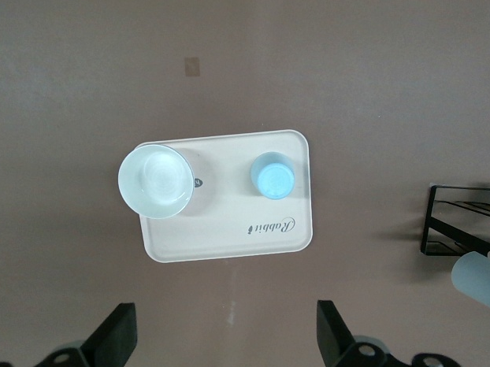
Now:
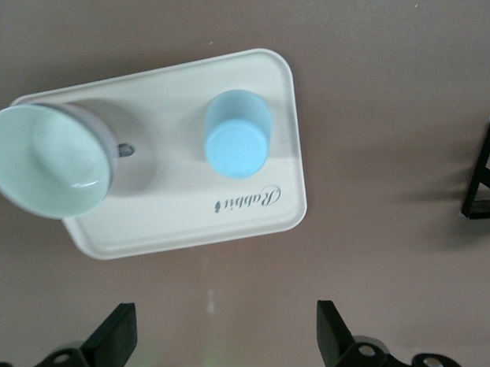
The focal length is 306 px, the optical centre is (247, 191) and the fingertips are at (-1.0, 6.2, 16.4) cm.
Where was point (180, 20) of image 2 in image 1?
[246, 110]
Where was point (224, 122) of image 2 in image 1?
[271, 164]
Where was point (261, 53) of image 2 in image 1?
[291, 132]
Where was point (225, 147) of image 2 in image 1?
[270, 178]
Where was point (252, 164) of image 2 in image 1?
[284, 190]
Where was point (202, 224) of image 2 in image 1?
[237, 241]
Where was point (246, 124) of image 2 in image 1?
[284, 166]
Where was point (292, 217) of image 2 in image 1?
[301, 242]
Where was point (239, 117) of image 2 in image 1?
[279, 162]
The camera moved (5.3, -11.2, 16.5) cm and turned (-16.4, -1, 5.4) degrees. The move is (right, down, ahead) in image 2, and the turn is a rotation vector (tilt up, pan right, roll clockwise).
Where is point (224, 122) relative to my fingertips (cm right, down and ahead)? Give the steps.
In image 1: (271, 164)
Lens distortion: small
Corrected for the turn = (271, 164) rotated by (16.4, 1, -5.4) degrees = (271, 68)
Parallax in y = 68 - 122 = -54 px
Pixels from centre = 68 - 191 = -123 px
Depth = (focal length · move down - pixels from centre · move ahead) / parallax = (306 · (-11.2) - (-123) · 16.5) / (-54) = (-3427.2 - (-2029.5)) / (-54) = -1397.7 / (-54) = 25.9 cm
Right of the camera = (x - centre x) · depth / focal length = (224 - 247) · 25.9 / 306 = -1.9 cm
Down from the camera = (y - centre y) · depth / focal length = (122 - 191) · 25.9 / 306 = -5.8 cm
Offset = (right, down, depth) - fingertips = (-1.9, -5.8, 25.9) - (-1.0, 6.2, 16.4) = (-0.9, -12.0, 9.5) cm
Between the fingers? no
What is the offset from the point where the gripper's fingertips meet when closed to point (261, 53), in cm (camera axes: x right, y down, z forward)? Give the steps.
In image 1: (291, 132)
Lens distortion: small
Corrected for the turn = (291, 132) rotated by (16.4, 1, -5.4) degrees = (291, 28)
Parallax in x = 291 - 261 = 30 px
Pixels from centre = 291 - 247 = 44 px
Depth = (focal length · move right - pixels from centre · move ahead) / parallax = (306 · 5.3 - 44 · 16.5) / 30 = (1621.8 - 726) / 30 = 895.8 / 30 = 29.9 cm
Right of the camera ≈ 1.4 cm
Down from the camera ≈ -13.6 cm
Offset = (right, down, depth) - fingertips = (1.4, -13.6, 29.9) - (-1.0, 6.2, 16.4) = (2.4, -19.8, 13.5) cm
Between the fingers? no
